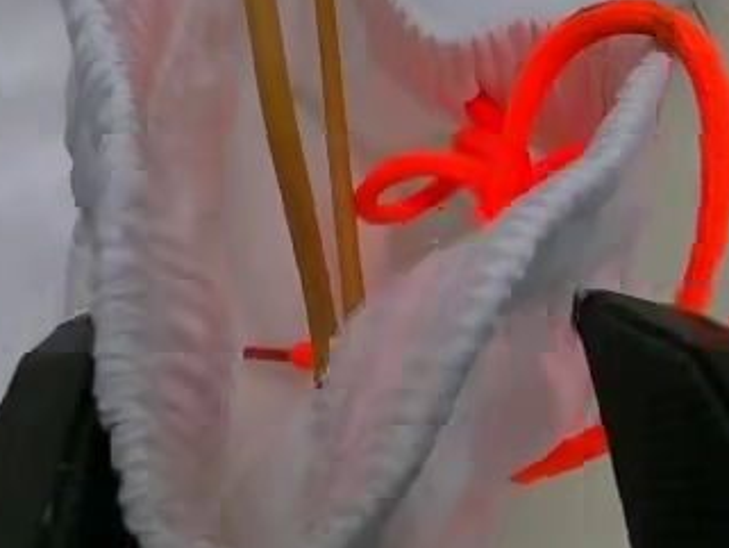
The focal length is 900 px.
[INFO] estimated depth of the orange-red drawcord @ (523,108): 10.9 centimetres
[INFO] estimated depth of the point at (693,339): 8.0 centimetres
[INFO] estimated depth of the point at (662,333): 8.3 centimetres
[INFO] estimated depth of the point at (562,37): 10.4 centimetres
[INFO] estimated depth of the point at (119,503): 6.7 centimetres
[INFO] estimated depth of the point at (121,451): 6.8 centimetres
